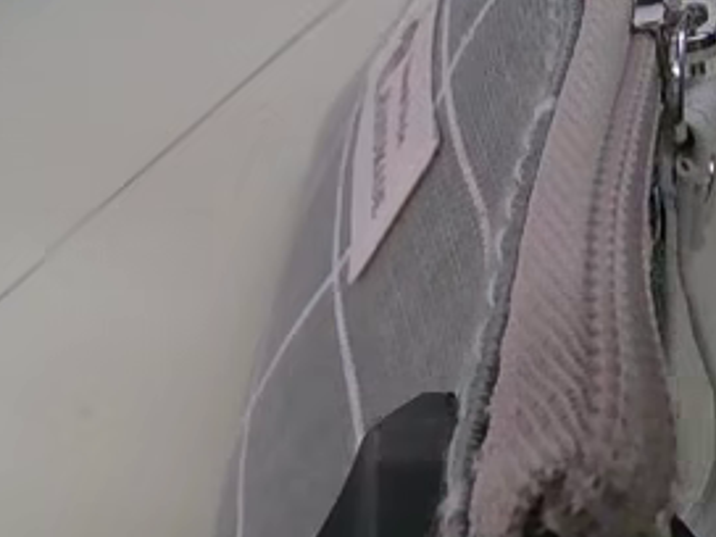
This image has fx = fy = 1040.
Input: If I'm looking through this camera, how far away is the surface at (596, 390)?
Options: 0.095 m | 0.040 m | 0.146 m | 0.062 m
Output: 0.062 m
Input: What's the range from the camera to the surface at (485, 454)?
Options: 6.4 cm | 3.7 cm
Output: 6.4 cm
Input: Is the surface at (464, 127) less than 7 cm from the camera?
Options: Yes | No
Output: No
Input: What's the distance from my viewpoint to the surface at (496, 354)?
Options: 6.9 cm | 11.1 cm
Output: 6.9 cm
